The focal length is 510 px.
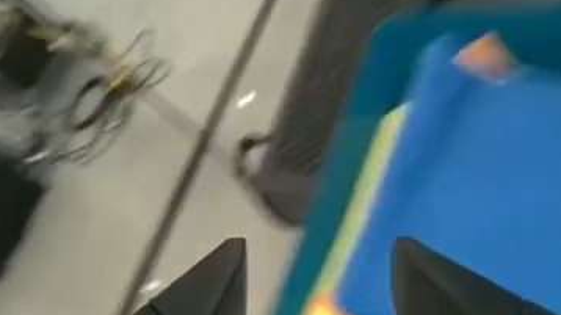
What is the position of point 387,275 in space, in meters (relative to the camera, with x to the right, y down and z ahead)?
(0.057, 0.062, 0.266)

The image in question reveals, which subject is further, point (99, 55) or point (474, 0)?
point (99, 55)

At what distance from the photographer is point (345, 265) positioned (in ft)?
0.910

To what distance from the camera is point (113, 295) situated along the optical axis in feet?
5.625

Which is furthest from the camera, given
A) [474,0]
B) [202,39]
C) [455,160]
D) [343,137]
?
[202,39]

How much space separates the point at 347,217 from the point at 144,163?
1.771 meters

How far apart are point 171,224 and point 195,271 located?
1705mm

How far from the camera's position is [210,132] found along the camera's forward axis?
73.73 inches

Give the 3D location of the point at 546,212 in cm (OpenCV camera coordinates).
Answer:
(12.7, 2.6, 24.2)

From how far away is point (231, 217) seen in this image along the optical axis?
1.620 m

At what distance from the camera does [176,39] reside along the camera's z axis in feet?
7.597

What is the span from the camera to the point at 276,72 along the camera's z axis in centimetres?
185.5

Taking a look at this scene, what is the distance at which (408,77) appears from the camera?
34.9cm

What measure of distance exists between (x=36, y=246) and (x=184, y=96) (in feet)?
2.890

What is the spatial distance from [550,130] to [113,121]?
2182mm

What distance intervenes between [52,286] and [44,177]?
61.3 centimetres

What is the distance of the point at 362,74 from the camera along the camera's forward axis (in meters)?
0.339

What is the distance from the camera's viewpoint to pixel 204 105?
1968 millimetres

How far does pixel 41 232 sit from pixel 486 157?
218.2cm

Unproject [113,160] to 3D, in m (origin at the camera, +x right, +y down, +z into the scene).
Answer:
(-0.695, 0.014, 2.102)

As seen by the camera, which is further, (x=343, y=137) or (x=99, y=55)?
(x=99, y=55)

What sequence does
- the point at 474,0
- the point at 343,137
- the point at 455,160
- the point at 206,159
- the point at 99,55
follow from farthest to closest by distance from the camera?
the point at 99,55 > the point at 206,159 > the point at 474,0 > the point at 343,137 > the point at 455,160

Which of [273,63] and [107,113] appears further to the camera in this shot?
[107,113]
